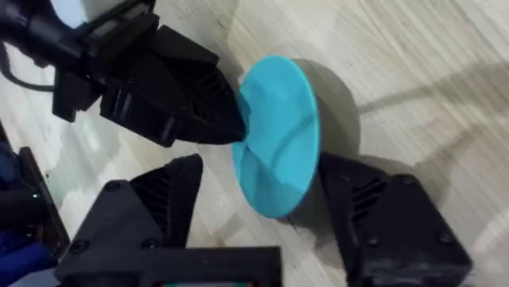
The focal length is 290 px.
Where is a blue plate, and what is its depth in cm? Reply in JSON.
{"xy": [276, 155], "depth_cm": 20.9}
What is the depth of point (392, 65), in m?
0.19
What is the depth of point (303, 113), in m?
0.18
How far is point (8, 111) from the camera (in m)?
0.56
